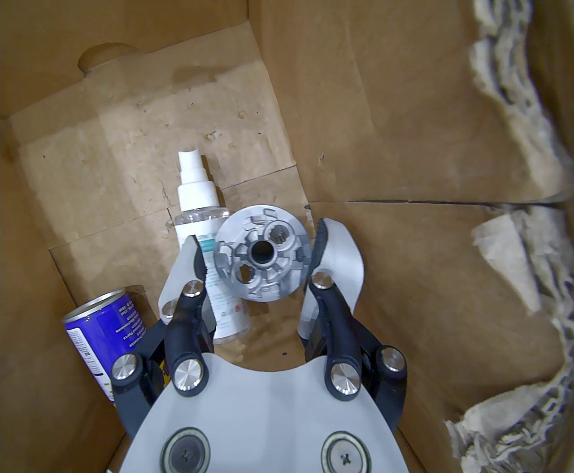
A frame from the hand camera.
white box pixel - White box not found
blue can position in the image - (x=96, y=328)
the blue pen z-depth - Not visible
